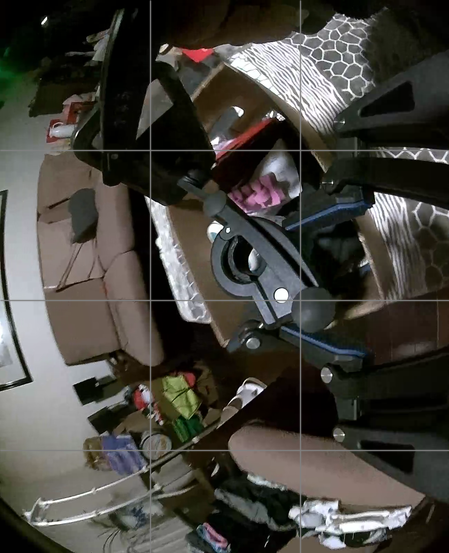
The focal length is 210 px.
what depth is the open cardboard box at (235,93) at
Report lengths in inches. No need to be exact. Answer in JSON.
{"value_in": 8}
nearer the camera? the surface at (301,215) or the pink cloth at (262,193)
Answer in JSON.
{"value": "surface at (301,215)"}
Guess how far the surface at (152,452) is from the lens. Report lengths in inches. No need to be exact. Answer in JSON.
{"value_in": 42}
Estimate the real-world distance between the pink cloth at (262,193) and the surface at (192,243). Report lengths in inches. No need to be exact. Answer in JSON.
{"value_in": 5}
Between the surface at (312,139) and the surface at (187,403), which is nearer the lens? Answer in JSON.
{"value": "surface at (312,139)"}
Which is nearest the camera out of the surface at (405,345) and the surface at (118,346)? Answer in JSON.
{"value": "surface at (405,345)"}
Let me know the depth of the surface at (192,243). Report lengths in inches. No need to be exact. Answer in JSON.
{"value_in": 11}
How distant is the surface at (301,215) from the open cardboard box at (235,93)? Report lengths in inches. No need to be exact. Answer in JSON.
{"value_in": 9}
